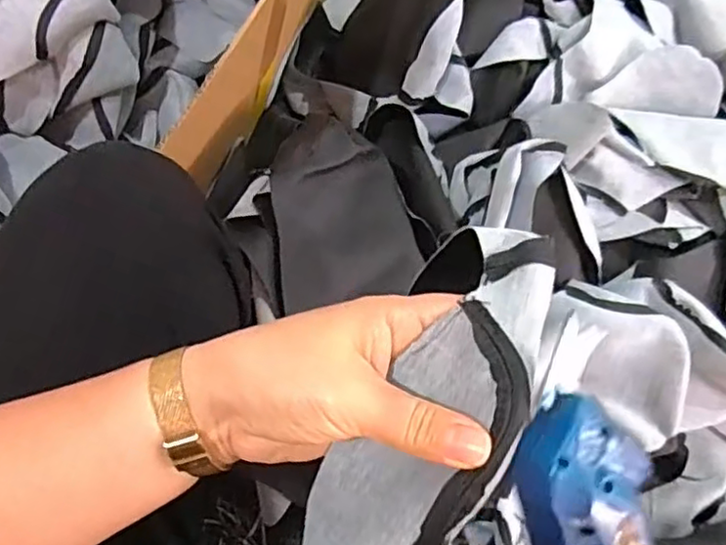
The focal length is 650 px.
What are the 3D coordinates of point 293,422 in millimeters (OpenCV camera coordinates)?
(-28, 60, 256)

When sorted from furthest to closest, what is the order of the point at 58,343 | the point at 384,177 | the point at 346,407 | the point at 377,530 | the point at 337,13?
1. the point at 337,13
2. the point at 384,177
3. the point at 58,343
4. the point at 377,530
5. the point at 346,407

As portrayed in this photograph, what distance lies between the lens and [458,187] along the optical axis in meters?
0.68

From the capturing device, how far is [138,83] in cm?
69.7

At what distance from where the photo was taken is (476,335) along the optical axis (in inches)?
10.63

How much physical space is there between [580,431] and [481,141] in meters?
0.54

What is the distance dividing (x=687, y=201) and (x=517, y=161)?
0.28 m

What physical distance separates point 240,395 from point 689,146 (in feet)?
2.30

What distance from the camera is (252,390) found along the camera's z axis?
0.855 ft

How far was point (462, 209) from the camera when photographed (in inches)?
26.22

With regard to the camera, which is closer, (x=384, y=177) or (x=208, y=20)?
(x=384, y=177)

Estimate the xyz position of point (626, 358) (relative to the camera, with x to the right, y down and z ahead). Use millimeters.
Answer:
(276, 92, 731)

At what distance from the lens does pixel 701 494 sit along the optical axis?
0.81 metres

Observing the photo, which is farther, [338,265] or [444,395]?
[338,265]

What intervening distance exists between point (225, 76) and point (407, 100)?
10.71 inches

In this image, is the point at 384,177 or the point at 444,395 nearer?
the point at 444,395

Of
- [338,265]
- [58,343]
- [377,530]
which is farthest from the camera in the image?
[338,265]

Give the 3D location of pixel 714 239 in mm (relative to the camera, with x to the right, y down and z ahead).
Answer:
(389, -36, 784)

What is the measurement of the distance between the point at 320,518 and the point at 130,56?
0.55 metres

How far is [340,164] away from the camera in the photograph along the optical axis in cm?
62.1

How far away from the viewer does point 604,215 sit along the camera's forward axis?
75.6cm

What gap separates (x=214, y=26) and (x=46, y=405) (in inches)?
21.81

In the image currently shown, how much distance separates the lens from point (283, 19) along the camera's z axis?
68.7 cm
